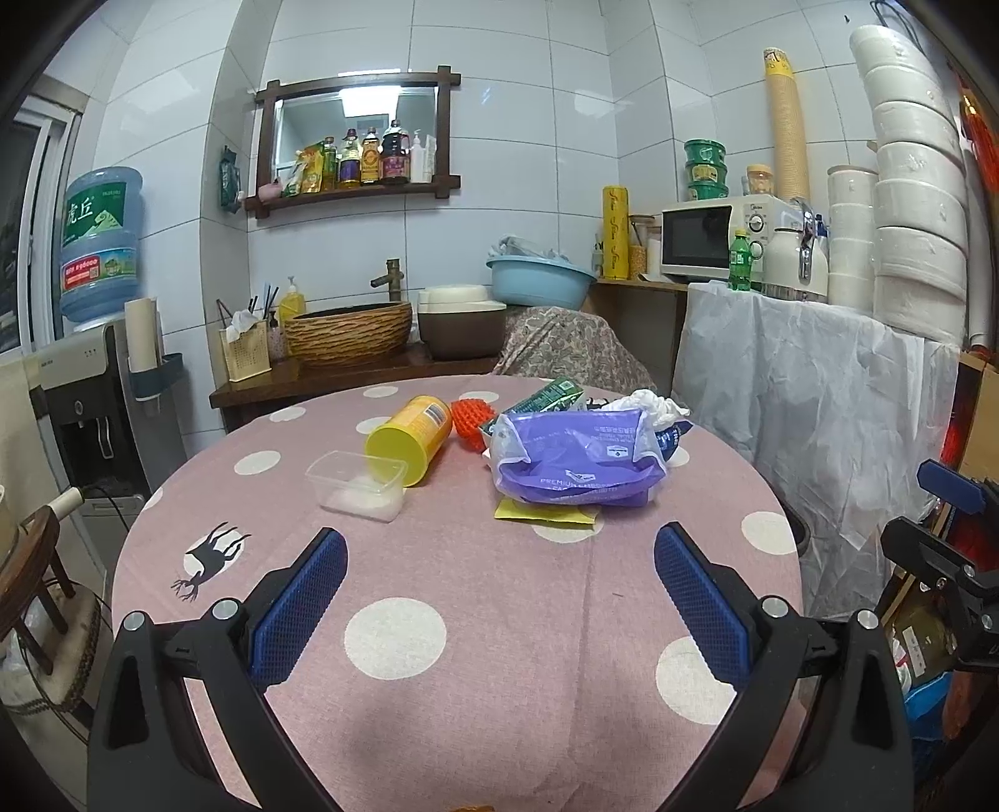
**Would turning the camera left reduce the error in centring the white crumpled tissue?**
No.

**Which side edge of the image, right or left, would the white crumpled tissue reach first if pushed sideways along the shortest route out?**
Right.

